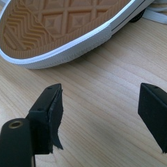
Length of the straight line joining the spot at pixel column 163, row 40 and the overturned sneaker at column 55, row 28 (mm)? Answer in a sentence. A straight line from the spot at pixel column 163, row 40 to the overturned sneaker at column 55, row 28 would be 129 mm long.
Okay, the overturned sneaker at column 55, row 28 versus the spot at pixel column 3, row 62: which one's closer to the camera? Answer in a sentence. The nearer to the camera, of the overturned sneaker at column 55, row 28 and the spot at pixel column 3, row 62, is the overturned sneaker at column 55, row 28.
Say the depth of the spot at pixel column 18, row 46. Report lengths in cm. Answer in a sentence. Seen from the camera, the spot at pixel column 18, row 46 lies at a depth of 13.7 cm.
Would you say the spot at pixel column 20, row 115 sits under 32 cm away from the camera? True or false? True.
